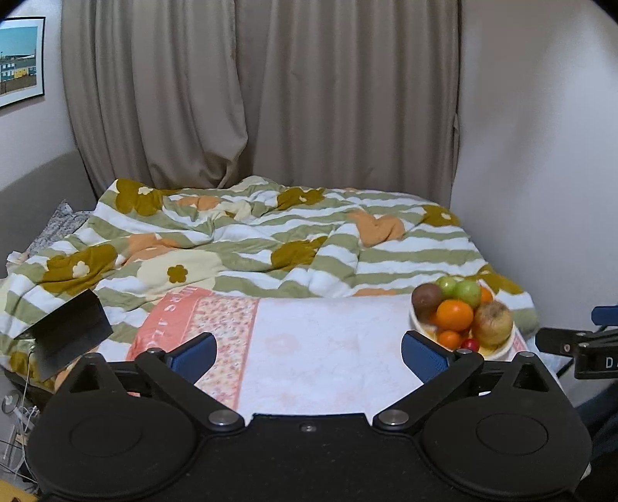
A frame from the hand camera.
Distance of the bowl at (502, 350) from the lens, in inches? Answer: 14.5 inches or so.
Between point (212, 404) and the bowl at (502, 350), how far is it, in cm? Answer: Best guess: 45.5 centimetres.
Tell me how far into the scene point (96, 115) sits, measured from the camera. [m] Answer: Close to 1.107 metres.
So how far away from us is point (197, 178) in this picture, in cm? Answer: About 138.7 centimetres.
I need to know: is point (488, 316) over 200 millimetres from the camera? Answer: yes
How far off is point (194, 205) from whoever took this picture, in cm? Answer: I'd estimate 113.5 centimetres.
